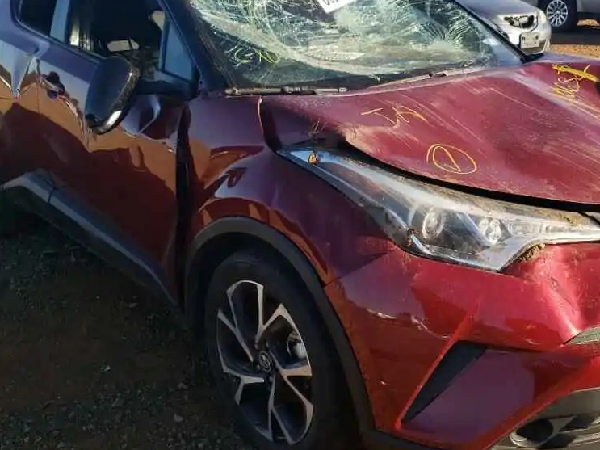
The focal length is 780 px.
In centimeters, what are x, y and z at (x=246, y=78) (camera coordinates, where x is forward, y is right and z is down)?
(290, -20, -54)

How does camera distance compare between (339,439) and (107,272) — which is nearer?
(339,439)

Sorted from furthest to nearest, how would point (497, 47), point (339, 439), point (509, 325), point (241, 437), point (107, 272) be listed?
point (107, 272) → point (497, 47) → point (241, 437) → point (339, 439) → point (509, 325)

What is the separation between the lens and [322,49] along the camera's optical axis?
126 inches

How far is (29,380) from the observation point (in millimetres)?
3462

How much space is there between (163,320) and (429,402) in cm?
198

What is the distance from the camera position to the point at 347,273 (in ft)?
7.39

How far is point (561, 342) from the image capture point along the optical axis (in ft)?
6.86

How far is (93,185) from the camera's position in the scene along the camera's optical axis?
11.7 ft

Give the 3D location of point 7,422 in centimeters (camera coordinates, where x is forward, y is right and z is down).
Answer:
(318, -113, 76)

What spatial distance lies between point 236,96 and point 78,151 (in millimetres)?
1145

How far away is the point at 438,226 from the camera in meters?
2.23

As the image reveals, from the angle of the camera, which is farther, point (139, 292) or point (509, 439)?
point (139, 292)

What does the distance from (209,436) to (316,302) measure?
948 millimetres

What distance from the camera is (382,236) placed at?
7.32ft

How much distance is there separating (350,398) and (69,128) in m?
2.01

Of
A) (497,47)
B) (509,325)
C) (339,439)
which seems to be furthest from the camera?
(497,47)

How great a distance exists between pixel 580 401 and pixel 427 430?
429 mm

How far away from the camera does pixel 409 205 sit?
7.39 feet

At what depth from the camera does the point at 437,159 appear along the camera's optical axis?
245 centimetres

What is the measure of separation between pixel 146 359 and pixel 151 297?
0.55 metres

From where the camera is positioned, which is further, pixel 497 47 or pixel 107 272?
pixel 107 272

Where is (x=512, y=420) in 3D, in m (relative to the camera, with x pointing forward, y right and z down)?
(2.14, 0.58, 0.53)
